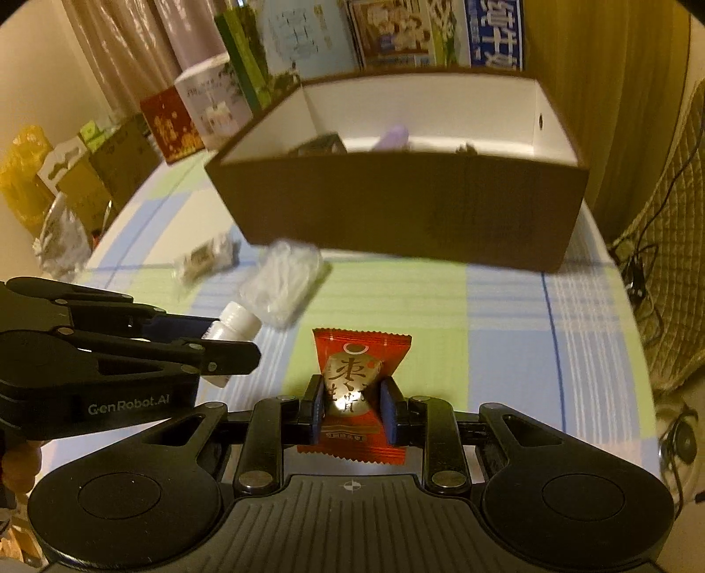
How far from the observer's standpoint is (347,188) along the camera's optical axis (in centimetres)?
26.3

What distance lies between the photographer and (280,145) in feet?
1.313

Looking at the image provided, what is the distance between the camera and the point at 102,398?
0.079 metres

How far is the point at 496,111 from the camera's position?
361 mm

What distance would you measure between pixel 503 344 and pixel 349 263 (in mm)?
168

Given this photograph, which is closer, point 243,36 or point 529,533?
point 529,533

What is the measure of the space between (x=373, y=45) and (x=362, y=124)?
162 mm

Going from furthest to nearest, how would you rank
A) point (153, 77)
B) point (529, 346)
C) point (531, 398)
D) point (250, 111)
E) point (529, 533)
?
point (153, 77) → point (250, 111) → point (529, 346) → point (531, 398) → point (529, 533)

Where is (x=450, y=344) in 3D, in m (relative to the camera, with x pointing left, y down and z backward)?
(-0.079, 0.032, -0.256)

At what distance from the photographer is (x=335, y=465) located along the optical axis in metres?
0.191

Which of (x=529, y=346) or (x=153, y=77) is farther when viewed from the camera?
(x=153, y=77)

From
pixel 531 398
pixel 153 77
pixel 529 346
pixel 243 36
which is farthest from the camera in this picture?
pixel 153 77

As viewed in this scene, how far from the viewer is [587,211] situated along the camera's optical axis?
0.301m

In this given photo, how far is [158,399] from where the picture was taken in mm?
100

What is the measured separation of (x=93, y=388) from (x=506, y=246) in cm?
29.3

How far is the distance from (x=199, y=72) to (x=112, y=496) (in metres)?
0.650

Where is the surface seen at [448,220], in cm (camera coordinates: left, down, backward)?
(-8.0, -7.0, -25.9)

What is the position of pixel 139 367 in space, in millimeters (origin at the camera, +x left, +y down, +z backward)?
(78, 23, -101)

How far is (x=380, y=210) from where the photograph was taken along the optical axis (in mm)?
274

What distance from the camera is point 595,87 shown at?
0.429m

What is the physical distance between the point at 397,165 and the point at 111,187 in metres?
1.263

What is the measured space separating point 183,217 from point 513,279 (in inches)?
18.50

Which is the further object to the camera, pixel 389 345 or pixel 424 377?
pixel 424 377
